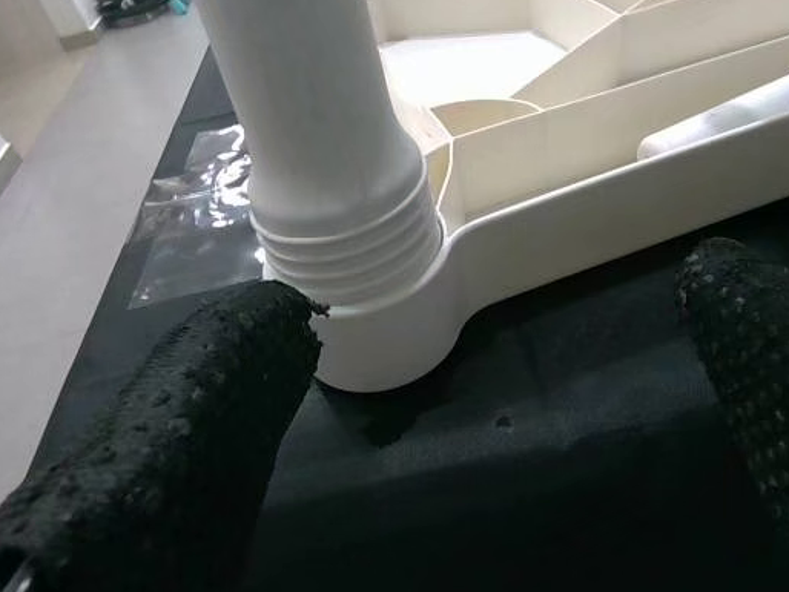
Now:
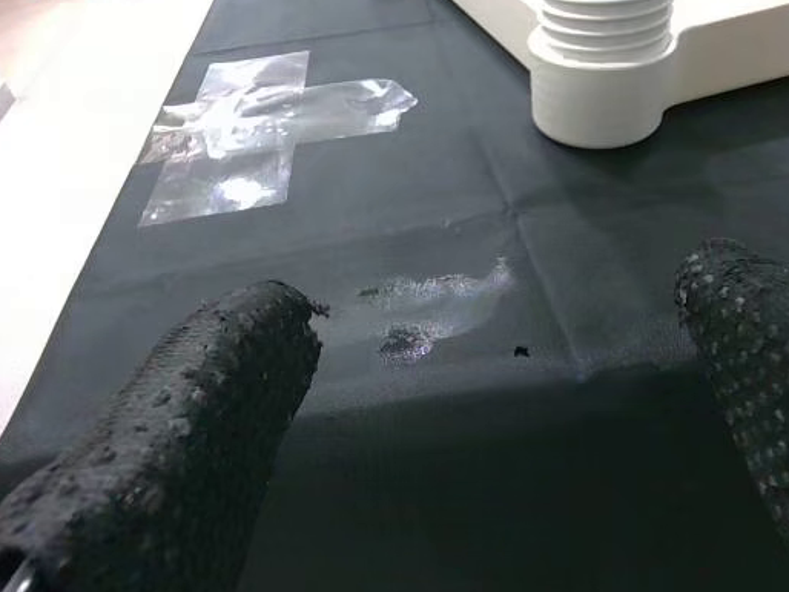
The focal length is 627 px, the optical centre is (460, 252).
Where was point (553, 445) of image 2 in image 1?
[540, 518]
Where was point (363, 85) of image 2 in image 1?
hidden
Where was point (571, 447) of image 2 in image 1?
[559, 518]
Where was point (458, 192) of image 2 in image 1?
hidden
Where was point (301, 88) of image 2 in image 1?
hidden
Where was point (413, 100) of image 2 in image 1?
hidden
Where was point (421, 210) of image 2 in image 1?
hidden
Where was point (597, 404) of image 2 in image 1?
[582, 473]
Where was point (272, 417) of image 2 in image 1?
on the gripper
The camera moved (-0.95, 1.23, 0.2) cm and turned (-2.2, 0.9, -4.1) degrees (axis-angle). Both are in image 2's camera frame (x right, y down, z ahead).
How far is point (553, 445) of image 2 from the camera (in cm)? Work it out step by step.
Match in image 1: (540, 518)
Lens distortion: small
With the camera's turn undone = (540, 518) rotated by (2.2, -0.9, 4.1) degrees = (511, 494)
Shift in y = 494 - 445 = 49 px
Pixels from centre = 494 - 252 = 242 px
Depth = (focal length · move down - pixels from centre · move ahead) / shift = (627 · 1.23 - 242 · 0.2) / 49 = (771.21 - 48.4) / 49 = 722.81 / 49 = 14.8 cm
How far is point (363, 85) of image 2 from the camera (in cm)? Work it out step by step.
Match in image 1: hidden, so can't triangulate
Depth by eye ≈ 29.0 cm
